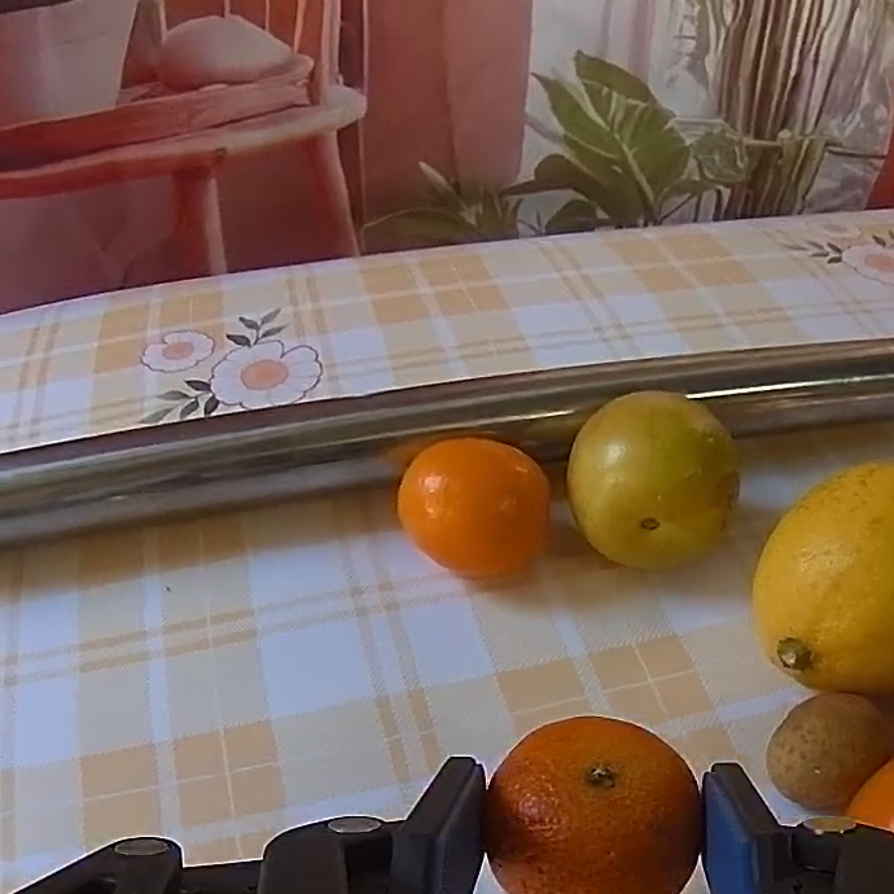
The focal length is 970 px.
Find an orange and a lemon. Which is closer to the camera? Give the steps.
Orange: pixel (472, 498), depth ≈ 24.5 cm
Lemon: pixel (867, 579), depth ≈ 21.1 cm
Compare the depths: 21.1 < 24.5
Closer to the camera: lemon
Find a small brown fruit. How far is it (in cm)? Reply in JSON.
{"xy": [832, 743], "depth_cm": 20.7}
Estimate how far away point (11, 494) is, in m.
0.236
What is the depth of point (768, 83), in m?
0.642
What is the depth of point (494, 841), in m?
0.139
